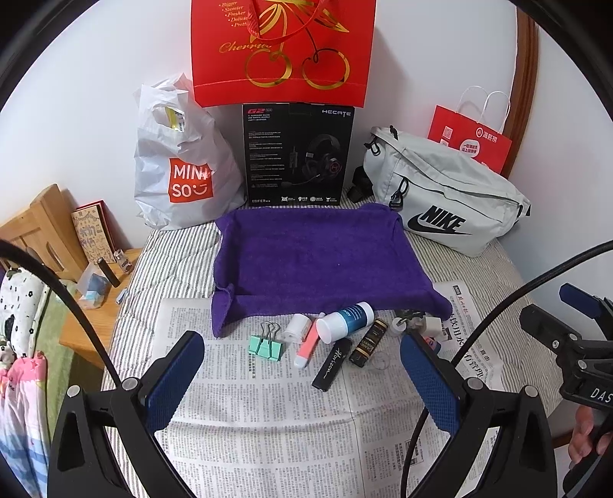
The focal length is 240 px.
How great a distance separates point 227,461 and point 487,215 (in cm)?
60.0

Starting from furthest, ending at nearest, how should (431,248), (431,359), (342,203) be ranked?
(342,203) → (431,248) → (431,359)

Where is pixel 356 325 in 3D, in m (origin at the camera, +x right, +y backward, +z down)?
(0.071, -0.297, 0.078)

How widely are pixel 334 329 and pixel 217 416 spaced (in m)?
0.186

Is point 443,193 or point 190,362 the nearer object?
point 190,362

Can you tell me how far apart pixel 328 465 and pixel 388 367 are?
15.4cm

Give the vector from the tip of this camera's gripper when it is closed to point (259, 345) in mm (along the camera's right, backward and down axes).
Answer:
(-55, -159, 68)

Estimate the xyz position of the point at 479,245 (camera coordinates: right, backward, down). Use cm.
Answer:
(39.0, -41.0, -4.5)

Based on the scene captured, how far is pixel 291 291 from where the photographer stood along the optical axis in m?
0.360

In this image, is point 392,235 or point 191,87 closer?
point 191,87

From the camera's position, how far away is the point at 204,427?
0.711ft

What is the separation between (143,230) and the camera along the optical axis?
62.5 cm

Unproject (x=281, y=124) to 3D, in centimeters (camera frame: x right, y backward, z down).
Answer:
(-3.9, -37.6, -26.2)

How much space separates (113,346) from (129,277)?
1.226 ft

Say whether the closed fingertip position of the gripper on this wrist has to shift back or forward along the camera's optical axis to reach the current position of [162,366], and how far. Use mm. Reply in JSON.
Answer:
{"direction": "back", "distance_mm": 57}

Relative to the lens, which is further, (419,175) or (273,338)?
(419,175)

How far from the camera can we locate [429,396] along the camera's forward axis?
0.245 ft

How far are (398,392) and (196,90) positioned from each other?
1.889 ft

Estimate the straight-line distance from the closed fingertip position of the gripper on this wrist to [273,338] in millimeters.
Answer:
195

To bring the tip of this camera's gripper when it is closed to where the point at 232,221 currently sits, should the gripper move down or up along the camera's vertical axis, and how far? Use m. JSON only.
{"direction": "up", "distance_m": 0.118}

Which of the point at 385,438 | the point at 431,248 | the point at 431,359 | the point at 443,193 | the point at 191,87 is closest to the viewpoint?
the point at 431,359

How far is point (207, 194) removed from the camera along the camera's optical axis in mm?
394

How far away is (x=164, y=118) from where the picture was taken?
24.4cm

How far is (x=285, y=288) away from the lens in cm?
36.3

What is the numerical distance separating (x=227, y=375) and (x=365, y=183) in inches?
20.05

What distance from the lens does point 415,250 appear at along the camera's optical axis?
0.447 meters

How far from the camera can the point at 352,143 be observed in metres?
0.508
